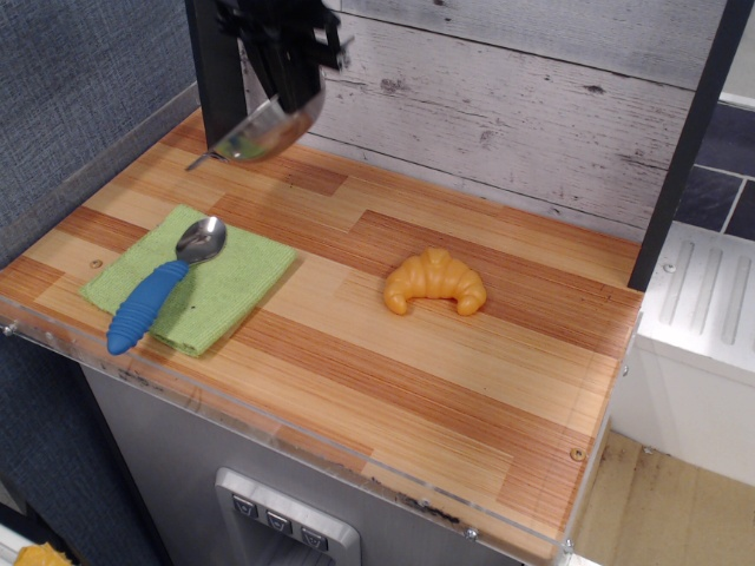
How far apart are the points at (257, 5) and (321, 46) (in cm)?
4.0
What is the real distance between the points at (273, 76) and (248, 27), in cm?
3.4
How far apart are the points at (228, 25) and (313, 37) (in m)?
0.071
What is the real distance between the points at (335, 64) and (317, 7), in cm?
3.0
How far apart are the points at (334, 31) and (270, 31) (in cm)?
5.1
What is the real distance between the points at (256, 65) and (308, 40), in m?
0.047
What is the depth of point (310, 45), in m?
0.390
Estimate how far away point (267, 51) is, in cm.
42.0
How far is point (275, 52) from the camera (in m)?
0.401
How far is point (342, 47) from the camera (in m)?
0.383
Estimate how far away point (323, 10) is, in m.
0.376
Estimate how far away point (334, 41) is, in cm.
37.9
